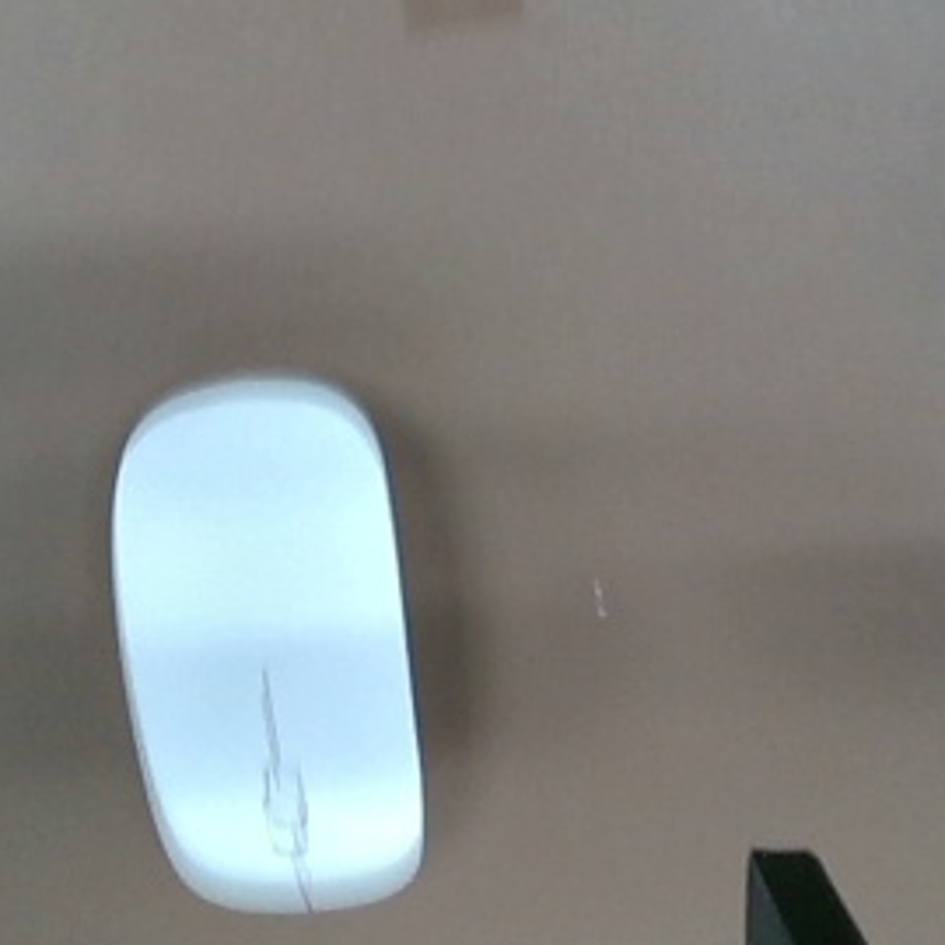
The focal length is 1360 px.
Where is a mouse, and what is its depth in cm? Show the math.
Pixel: (253, 530)
Endpoints: (237, 375), (290, 911)
Size in pixels = sqrt((290 - 237)^2 + (911 - 375)^2) = 539 px
Physical size: about 11.9 cm
Distance = focal length * physical size / size in pixels = 1360 * 11.9 / 539 = 30.0 cm
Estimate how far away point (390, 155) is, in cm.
27.1
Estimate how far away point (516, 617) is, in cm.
28.9
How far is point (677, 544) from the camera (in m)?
0.284
